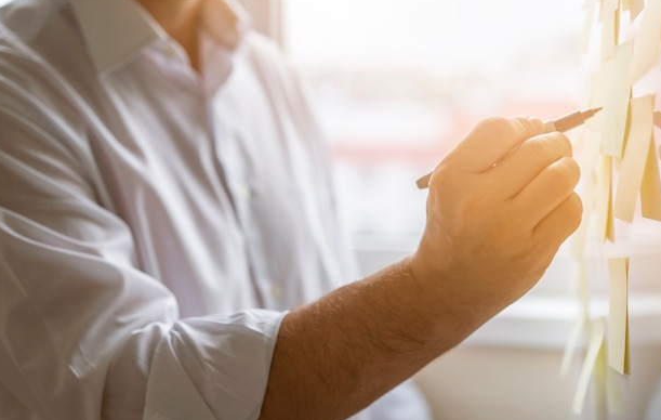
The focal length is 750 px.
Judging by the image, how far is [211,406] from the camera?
2.27ft

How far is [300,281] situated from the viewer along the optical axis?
1.07 meters

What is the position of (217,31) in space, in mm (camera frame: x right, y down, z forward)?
(-171, -271, 1144)

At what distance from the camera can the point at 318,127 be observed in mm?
1287

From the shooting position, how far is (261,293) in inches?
40.6

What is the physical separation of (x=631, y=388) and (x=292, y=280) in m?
0.56

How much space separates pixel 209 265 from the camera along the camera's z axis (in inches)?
37.9

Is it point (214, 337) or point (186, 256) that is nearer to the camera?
point (214, 337)

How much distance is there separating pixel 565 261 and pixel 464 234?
37.2 inches

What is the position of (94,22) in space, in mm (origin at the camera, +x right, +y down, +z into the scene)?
(-302, -240, 962)

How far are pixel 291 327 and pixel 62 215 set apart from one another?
0.27 m

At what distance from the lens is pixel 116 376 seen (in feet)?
2.34

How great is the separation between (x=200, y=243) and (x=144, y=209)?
0.09 m

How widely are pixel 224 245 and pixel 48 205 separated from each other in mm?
269

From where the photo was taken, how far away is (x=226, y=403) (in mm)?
691

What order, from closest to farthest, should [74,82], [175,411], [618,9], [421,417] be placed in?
1. [618,9]
2. [175,411]
3. [74,82]
4. [421,417]

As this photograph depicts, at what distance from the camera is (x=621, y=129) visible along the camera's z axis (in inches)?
21.7

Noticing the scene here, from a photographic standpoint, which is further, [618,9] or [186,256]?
[186,256]

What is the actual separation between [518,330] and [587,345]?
0.66 m

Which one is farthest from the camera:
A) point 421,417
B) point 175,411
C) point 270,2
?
point 270,2

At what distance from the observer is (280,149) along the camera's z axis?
1201 mm

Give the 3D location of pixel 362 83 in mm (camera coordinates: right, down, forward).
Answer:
(68, -265, 1581)

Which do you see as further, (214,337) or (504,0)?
(504,0)
